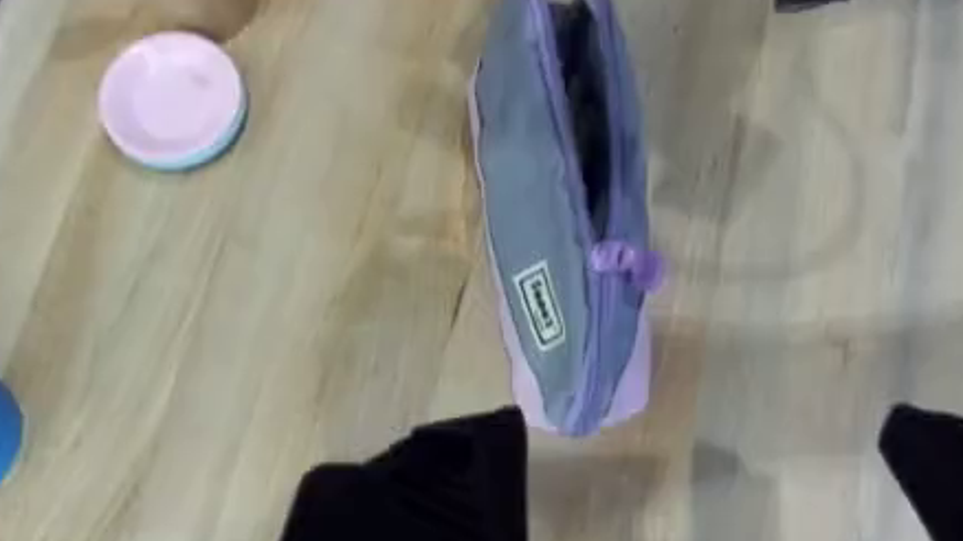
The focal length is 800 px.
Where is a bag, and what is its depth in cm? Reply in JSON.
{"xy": [557, 115], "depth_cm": 35.6}
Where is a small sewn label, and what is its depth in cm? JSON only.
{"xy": [533, 280], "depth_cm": 37.7}
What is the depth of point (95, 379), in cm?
43.0
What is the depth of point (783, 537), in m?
0.41
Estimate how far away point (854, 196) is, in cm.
45.4
